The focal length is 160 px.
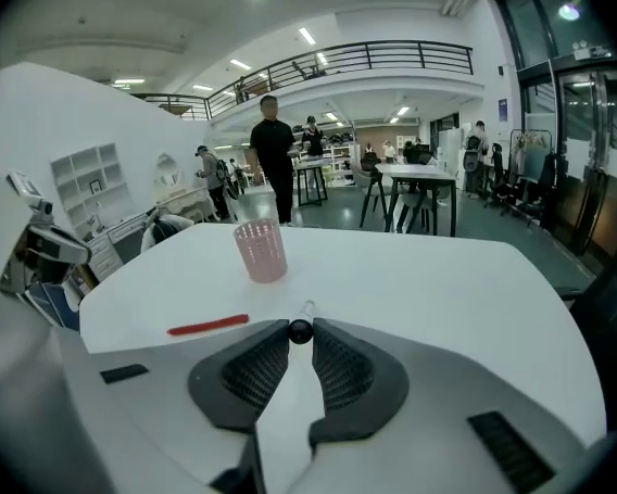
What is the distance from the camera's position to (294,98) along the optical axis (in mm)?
3282

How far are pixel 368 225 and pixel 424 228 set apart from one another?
2.351ft

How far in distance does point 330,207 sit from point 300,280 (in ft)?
9.00

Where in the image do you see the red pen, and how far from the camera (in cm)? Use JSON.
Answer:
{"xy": [209, 325], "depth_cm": 22.3}

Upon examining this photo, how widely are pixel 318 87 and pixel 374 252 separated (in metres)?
4.73

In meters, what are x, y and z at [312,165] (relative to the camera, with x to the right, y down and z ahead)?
(0.073, -1.417, 2.663)

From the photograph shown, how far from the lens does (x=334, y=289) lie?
0.913 feet

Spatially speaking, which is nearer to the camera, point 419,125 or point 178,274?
point 178,274

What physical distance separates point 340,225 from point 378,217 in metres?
0.60

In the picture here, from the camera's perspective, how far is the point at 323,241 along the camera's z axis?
42.0 cm

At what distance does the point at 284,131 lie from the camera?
5.082ft

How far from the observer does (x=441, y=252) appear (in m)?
0.31

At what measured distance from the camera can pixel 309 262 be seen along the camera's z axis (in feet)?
1.16

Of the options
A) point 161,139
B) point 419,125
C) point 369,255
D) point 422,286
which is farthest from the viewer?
point 419,125

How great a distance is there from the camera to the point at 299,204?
312.3cm

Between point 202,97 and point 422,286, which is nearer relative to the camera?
point 422,286

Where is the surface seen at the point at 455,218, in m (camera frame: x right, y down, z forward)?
(1.321, -0.234, 1.185)

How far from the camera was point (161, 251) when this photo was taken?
1.629ft
